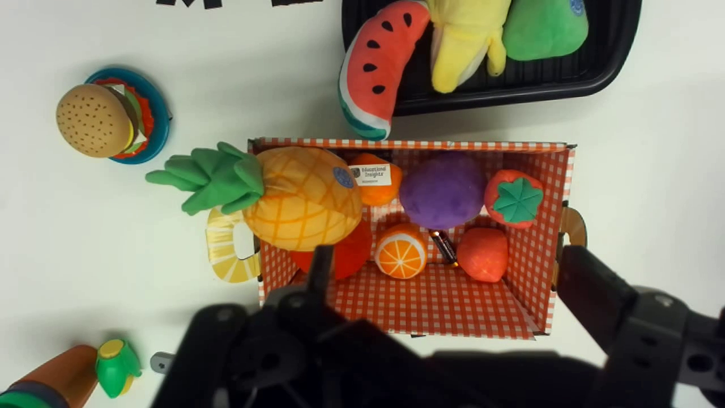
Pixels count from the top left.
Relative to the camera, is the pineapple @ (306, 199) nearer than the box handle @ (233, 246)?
yes
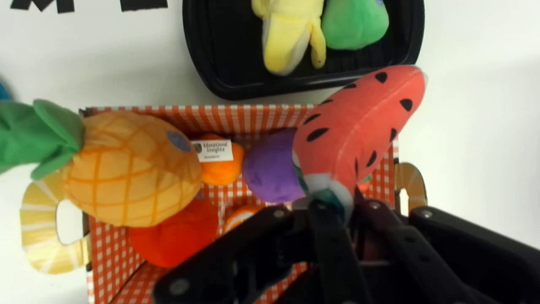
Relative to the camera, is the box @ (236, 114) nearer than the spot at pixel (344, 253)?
no
